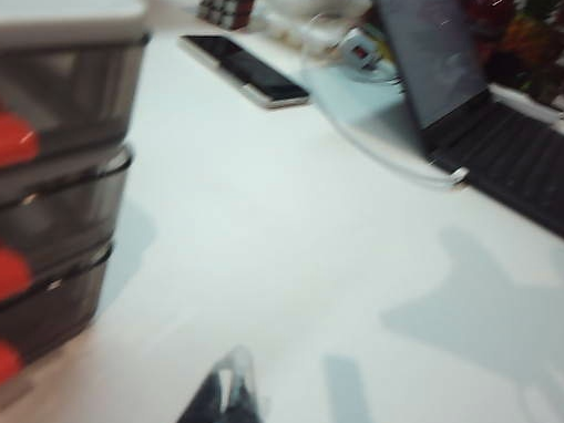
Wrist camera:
1. What's the distance from my viewpoint to point (465, 350)?
a: 0.33 m
b: 0.22 m
a
2. Say which is nearer to the lens: point (173, 71) or the laptop at pixel (484, 94).
a: the laptop at pixel (484, 94)
b: point (173, 71)
b
3. Range to point (168, 316)?
a: 0.52 m
b: 0.28 m
c: 0.15 m
b
4. What's the camera depth reading for point (513, 328)?
a: 0.78 m
b: 0.36 m
c: 0.17 m
b
5. How far from the camera would you say point (356, 222) is?
a: 0.41 m
b: 0.21 m
a
6. camera to point (60, 264) distance pls
a: 0.21 m
b: 0.31 m
a
7. From the camera, how far is point (36, 416)?
a: 0.22 m
b: 0.41 m
a
